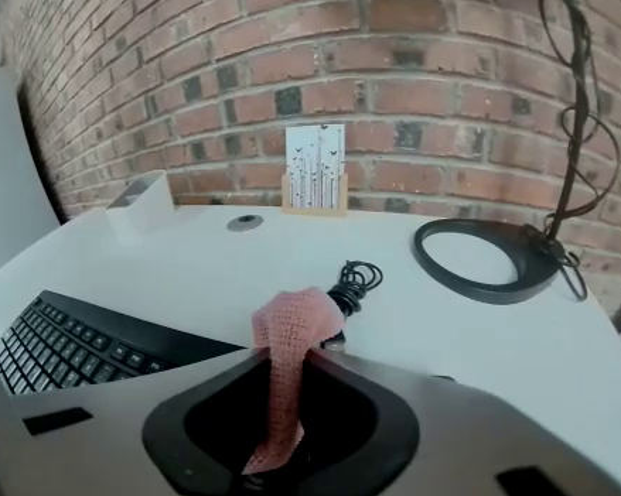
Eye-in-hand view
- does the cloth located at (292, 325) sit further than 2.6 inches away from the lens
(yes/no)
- yes
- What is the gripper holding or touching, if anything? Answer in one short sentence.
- The gripper is holding a pink, textured cloth-like item.
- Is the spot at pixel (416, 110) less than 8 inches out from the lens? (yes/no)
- no
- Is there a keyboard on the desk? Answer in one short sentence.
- Yes, there is a black keyboard on the left side of the desk.
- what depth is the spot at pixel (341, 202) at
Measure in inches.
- about 12.6 inches
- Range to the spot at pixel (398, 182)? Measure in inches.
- about 12.8 inches
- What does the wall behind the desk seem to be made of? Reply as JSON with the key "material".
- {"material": "brick"}
